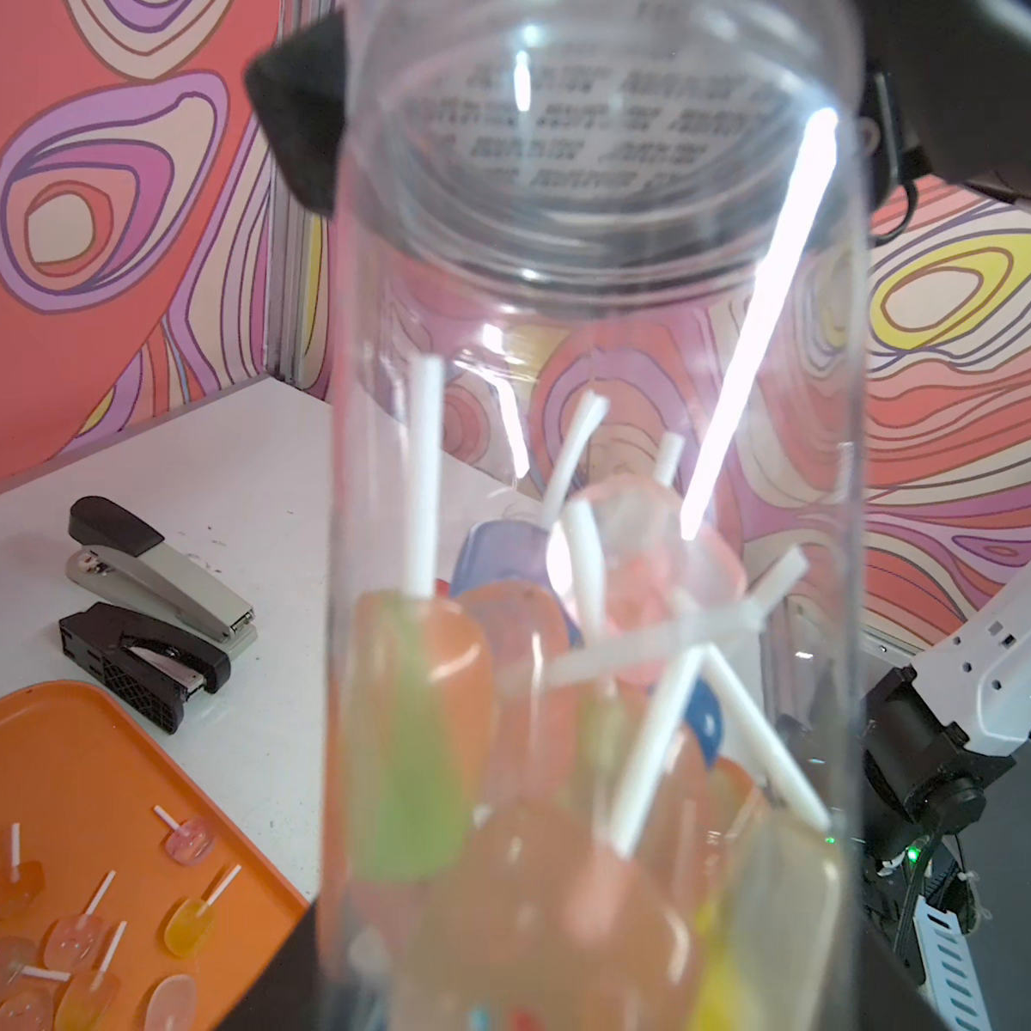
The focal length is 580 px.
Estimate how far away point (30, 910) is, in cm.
28.5
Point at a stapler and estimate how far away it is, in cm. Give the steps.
Position in the image: (129, 567)
Endpoints: (69, 527), (254, 639)
Apparent size = sqrt((254 - 69)^2 + (639 - 527)^2) = 216 px
Real size: about 15.2 cm
Depth = focal length * real size / apparent size = 580 * 15.2 / 216 = 40.8 cm
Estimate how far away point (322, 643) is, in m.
0.47
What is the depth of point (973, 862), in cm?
49.6
